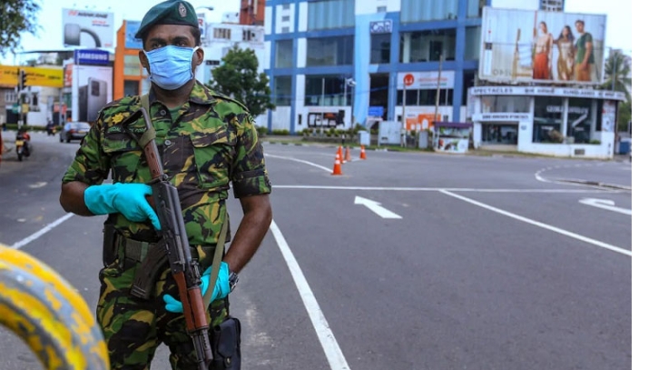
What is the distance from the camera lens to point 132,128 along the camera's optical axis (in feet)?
7.59

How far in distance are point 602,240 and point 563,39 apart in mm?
42817

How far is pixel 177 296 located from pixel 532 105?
46159mm

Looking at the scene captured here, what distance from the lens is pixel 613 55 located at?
6512cm

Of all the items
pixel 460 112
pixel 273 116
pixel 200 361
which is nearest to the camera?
pixel 200 361

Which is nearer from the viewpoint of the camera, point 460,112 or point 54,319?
point 54,319

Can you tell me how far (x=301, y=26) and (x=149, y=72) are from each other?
196 feet

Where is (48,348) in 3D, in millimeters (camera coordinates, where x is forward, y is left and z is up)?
(1452, 630, -367)

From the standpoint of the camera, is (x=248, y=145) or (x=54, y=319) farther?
(x=248, y=145)

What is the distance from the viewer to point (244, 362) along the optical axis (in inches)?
162

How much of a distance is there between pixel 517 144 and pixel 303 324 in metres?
43.4

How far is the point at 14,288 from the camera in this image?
1.41 m

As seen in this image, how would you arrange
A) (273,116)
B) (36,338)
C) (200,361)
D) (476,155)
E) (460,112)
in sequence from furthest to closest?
(273,116), (460,112), (476,155), (200,361), (36,338)

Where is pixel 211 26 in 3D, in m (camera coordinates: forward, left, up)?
(70.62, 12.78, 17.24)

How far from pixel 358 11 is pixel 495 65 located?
15036 millimetres

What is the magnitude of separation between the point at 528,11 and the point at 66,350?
4963 centimetres

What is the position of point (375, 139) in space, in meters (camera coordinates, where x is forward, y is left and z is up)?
(50.31, -3.60, 3.53)

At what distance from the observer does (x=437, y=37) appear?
5319cm

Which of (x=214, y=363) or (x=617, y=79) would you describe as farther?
(x=617, y=79)

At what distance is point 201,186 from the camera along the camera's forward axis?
232 cm

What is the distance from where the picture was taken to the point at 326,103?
59.0 metres

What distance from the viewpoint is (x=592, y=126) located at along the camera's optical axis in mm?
47250

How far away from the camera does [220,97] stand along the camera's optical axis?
247cm
